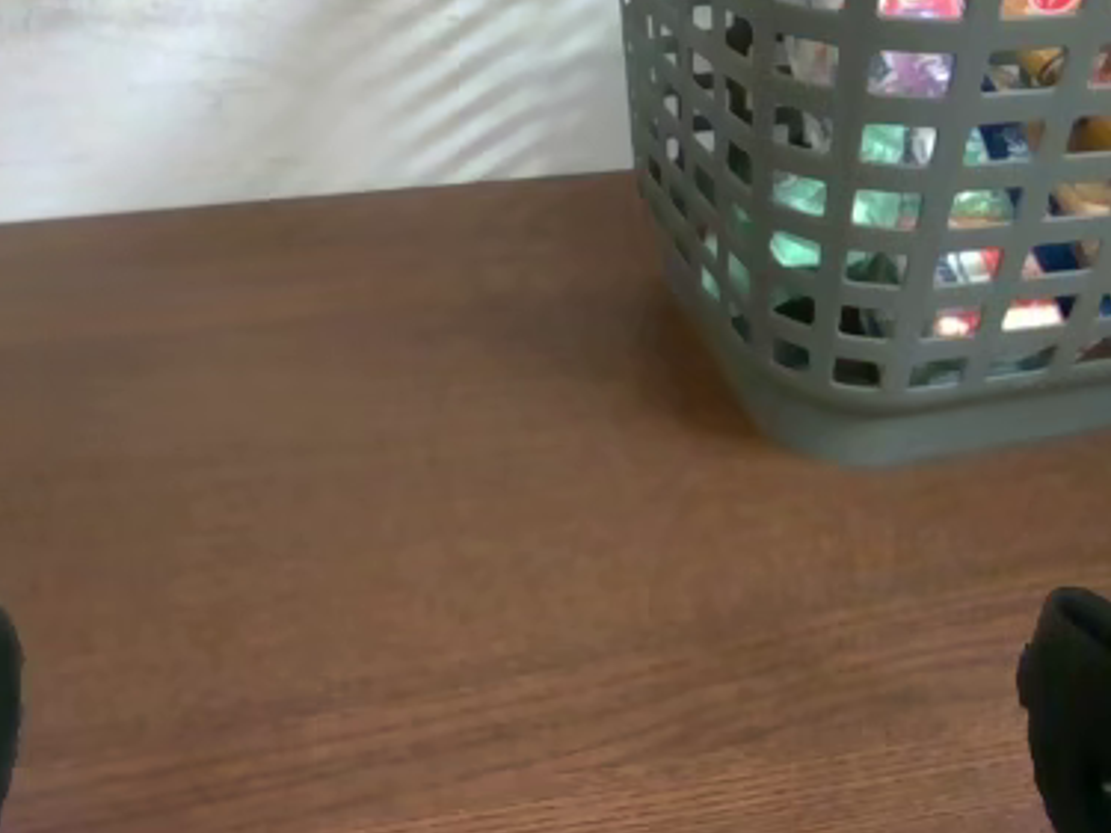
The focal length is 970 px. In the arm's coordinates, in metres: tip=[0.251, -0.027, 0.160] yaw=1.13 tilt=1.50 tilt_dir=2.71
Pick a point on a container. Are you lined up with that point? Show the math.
Container: pixel (1029, 380)
Going straight down, the gripper lands: below the image
Offset right in the image ≈ 0.179 m
Offset up in the image ≈ 0.238 m
Image right, in the arm's axes = (cos(yaw), sin(yaw)) = (cos(1.13), sin(1.13)) = (0.427, 0.904)
Image up, in the arm's axes = (-sin(yaw), cos(yaw)) = (-0.904, 0.427)
Move = offset right * image right + offset up * image up = 0.179 * (0.427, 0.904) + 0.238 * (-0.904, 0.427) = (-0.139, 0.263) m
Goal = tip + move = (0.251, -0.027) + (-0.139, 0.263) = (0.112, 0.236) m
Length of the move = sqrt((-0.139)^2 + 0.263^2) = 0.297 m
Lined up (within 0.02 m)? 0.297 >= 0.02, so no
